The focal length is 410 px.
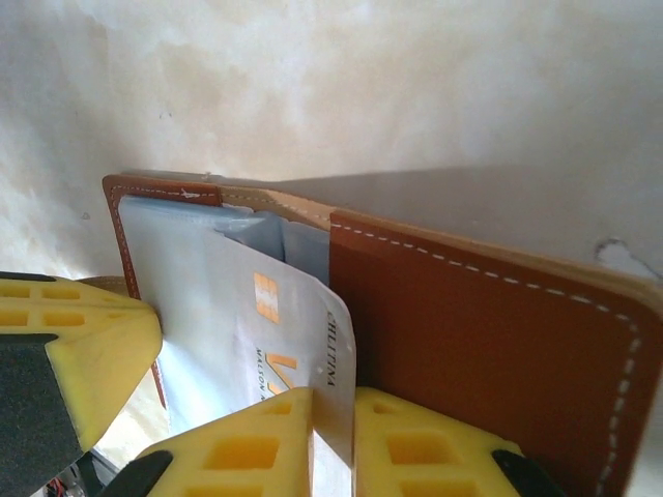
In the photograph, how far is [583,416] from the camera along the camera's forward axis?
0.204 ft

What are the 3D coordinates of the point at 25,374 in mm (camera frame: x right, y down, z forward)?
(-74, 29, 97)

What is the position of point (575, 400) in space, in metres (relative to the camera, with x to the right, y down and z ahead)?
(0.038, 0.023, 0.062)

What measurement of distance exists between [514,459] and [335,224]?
0.050m

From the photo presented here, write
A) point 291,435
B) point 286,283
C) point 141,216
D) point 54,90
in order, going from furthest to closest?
point 54,90
point 141,216
point 286,283
point 291,435

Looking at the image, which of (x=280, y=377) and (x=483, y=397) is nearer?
(x=483, y=397)

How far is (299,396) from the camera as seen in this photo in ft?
0.276

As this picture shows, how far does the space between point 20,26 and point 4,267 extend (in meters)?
0.161

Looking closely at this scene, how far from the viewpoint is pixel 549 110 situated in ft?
0.219

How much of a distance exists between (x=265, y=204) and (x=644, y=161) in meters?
0.077

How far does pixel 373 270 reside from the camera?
7.9 cm

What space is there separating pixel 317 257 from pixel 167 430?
0.508ft

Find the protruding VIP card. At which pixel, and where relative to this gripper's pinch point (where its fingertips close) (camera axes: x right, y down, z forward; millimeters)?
(280,352), offset (-13, -12, 4)

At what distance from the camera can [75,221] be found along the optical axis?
17.3cm

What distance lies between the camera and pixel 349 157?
90 mm

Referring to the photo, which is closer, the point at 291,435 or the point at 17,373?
the point at 291,435

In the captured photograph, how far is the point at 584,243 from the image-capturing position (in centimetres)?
7.1

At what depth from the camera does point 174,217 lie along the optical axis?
113 mm
